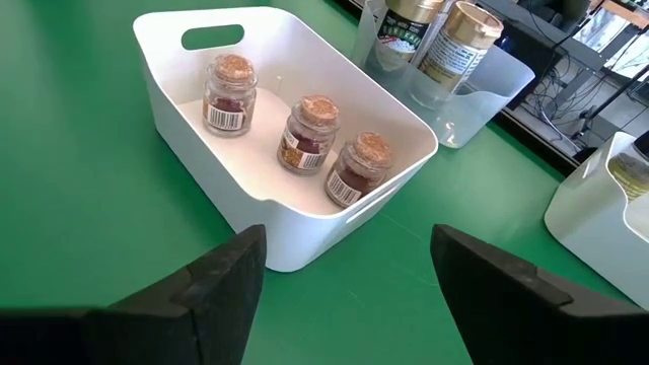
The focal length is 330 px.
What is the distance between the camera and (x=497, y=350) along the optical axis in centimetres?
8.0

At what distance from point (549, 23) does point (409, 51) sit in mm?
2924

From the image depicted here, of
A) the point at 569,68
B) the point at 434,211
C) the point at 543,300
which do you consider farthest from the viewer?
the point at 569,68

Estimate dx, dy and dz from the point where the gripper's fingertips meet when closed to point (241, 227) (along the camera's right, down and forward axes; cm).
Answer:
(-6.4, 1.1, 10.7)

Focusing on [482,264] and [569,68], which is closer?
[482,264]

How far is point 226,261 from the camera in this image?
7.6 centimetres

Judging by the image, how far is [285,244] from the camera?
0.192 m

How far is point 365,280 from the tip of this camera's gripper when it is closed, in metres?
0.140

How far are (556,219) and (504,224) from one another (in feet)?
0.192

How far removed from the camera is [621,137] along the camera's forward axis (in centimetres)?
34.8

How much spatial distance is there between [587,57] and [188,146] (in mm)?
3244

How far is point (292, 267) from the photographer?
0.708 ft

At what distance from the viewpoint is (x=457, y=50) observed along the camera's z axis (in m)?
0.359

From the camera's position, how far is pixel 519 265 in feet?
0.243

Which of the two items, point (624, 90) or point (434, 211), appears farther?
point (624, 90)

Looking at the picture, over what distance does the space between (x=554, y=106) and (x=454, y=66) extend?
2863 millimetres

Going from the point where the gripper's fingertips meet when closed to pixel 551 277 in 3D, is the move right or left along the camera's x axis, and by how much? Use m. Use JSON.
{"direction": "right", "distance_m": 0.036}

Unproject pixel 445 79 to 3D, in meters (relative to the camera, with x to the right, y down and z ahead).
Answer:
(0.143, -0.120, 0.384)

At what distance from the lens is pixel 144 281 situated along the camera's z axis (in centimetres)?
19.4

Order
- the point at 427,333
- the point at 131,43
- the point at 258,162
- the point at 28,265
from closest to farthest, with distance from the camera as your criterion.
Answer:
the point at 28,265 < the point at 427,333 < the point at 258,162 < the point at 131,43

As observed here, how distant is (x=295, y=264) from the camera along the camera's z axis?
0.214 m

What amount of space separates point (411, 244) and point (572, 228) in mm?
174

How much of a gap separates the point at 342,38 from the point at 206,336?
0.489 m

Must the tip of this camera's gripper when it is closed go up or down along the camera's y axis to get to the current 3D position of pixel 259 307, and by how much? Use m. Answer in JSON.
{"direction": "down", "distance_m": 0.059}

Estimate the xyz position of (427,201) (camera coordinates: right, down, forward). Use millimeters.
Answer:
(99, 18, 313)

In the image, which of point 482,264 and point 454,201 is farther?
point 454,201

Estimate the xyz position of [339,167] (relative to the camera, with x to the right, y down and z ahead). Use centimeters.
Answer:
(1.2, -1.1, 25.3)
